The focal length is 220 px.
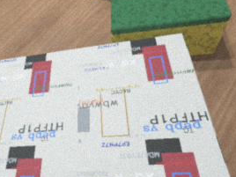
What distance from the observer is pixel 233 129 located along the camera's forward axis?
0.19m

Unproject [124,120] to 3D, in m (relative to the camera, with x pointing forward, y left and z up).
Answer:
(0.158, -0.003, -0.023)

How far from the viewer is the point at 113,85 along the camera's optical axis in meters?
0.18

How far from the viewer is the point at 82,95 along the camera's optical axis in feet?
0.57

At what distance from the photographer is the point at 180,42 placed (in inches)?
8.06

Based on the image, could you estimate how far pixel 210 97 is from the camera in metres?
0.21

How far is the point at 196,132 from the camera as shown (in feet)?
0.50

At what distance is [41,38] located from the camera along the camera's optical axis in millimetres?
271

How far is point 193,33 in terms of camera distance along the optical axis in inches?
8.61

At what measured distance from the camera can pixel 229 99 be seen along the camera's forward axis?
0.21 metres

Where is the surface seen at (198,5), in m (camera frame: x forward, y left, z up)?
(0.220, -0.061, 0.065)
